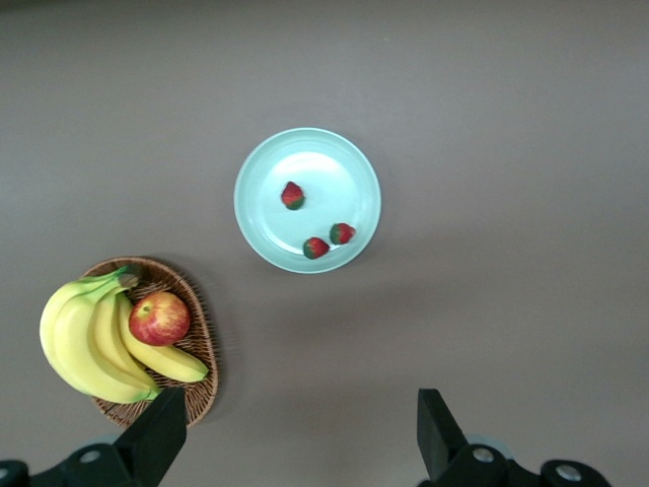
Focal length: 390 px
**Question:** Tell me how far into the scene pixel (51, 179) sits, measured from the camera. Use inches. A rough figure will do.
**Answer:** 22 inches

**Question:** Which would the camera see as farther away: pixel (59, 466) or pixel (629, 303)?
**Answer:** pixel (629, 303)

**Question:** Work out how far pixel (500, 354) is from the camera's viewpoint. Use inches. A rough figure will do.
**Answer:** 23 inches

**Question:** Tell me how far into the scene pixel (284, 263) sits, measured from the camera. Use inches. A rough figure will do.
**Answer:** 22 inches

**Question:** 9 inches: is pixel (570, 269) farther than that from the camera?
**Answer:** yes

**Question:** So how far is pixel (51, 179) from pixel (59, 466) in inches? A rough figure will do.
**Answer:** 23 inches

**Question:** How far from the camera would you say pixel (208, 258) is in inches? A rough figure will do.
**Answer:** 23 inches

